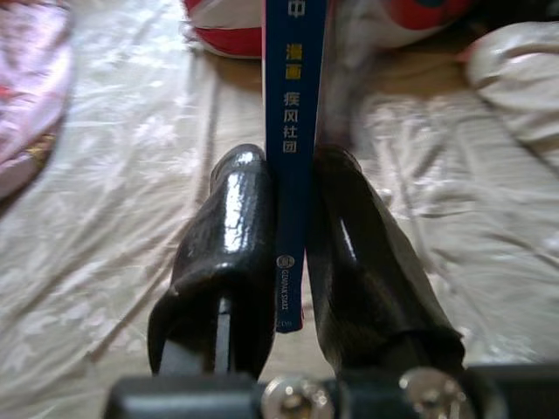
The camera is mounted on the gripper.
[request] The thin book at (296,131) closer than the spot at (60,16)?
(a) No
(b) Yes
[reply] (b)
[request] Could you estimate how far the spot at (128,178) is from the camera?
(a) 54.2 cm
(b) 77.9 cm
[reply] (a)
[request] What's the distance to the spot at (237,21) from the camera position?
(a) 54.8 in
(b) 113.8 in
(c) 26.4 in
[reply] (c)
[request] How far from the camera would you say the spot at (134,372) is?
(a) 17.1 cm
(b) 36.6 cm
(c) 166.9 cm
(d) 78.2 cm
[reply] (b)
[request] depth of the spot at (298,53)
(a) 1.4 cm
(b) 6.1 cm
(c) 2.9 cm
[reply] (b)
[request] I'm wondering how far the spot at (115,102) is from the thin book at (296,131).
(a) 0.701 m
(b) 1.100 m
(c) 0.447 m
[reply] (a)
